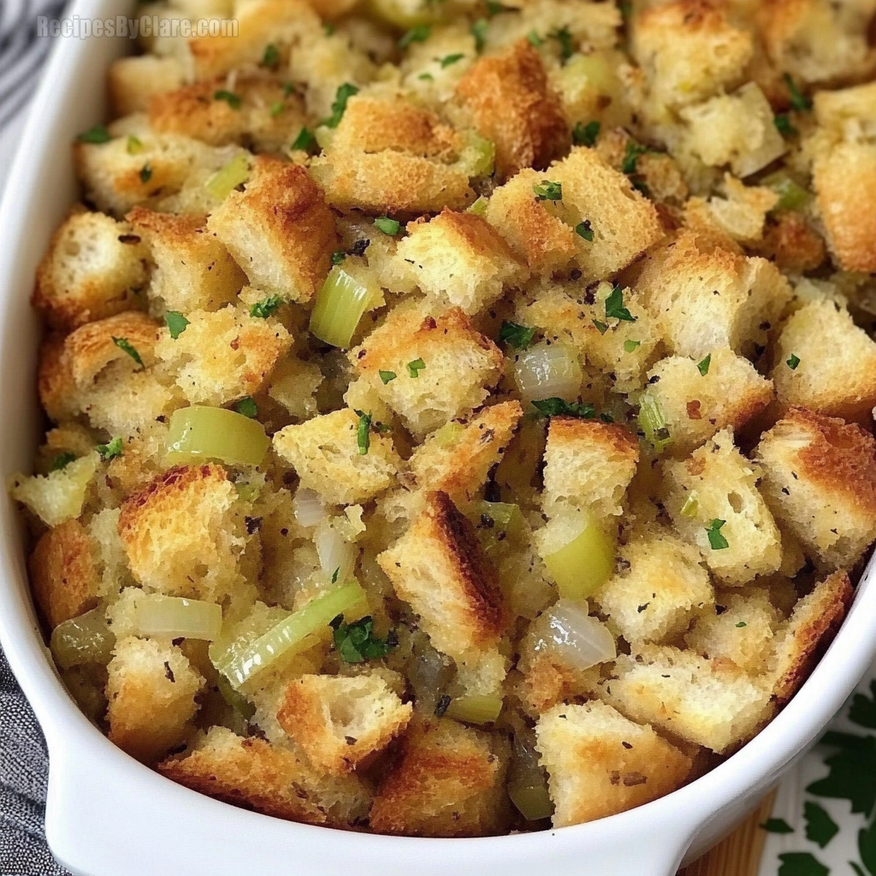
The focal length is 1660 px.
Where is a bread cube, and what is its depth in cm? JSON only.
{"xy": [266, 780], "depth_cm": 31.2}
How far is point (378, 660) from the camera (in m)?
0.329
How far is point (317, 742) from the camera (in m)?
0.311
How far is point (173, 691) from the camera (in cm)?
32.0
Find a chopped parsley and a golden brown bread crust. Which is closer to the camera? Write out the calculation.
Chopped parsley: at (361, 641), depth ≈ 32.6 cm
Golden brown bread crust: at (516, 109), depth ≈ 37.8 cm
Compare the depths: 32.6 < 37.8
Answer: chopped parsley
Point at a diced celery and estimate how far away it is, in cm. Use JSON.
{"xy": [287, 634], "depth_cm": 32.3}
